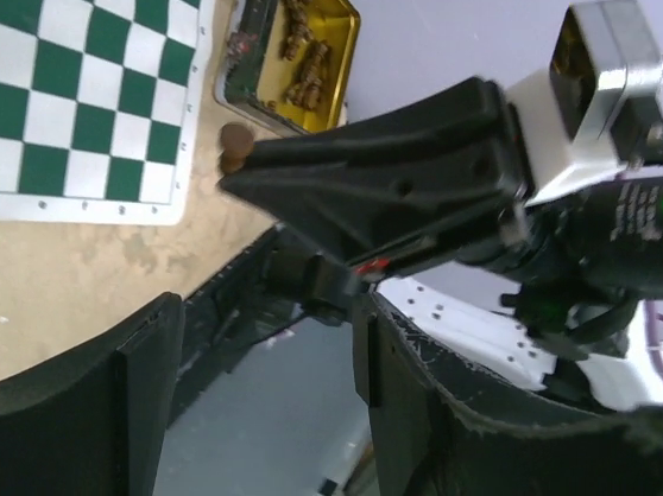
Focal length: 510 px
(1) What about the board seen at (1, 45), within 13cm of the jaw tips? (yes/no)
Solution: no
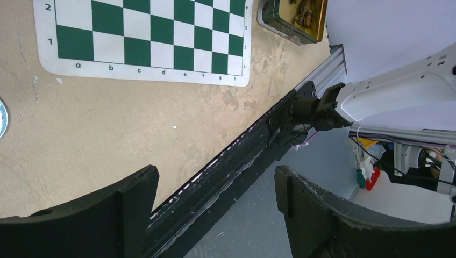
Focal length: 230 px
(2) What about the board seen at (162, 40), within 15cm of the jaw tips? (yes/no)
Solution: no
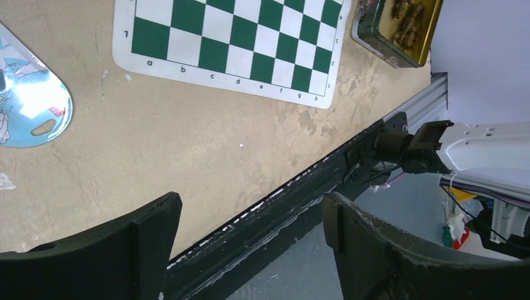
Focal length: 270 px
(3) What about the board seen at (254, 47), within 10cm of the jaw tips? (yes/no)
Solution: no
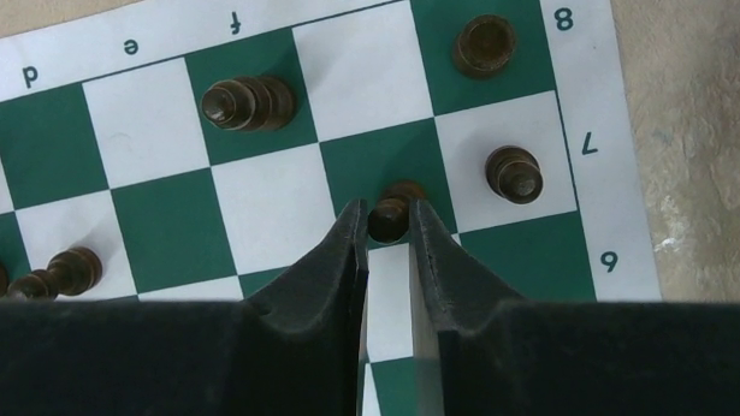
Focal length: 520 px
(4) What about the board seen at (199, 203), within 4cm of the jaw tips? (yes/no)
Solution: no
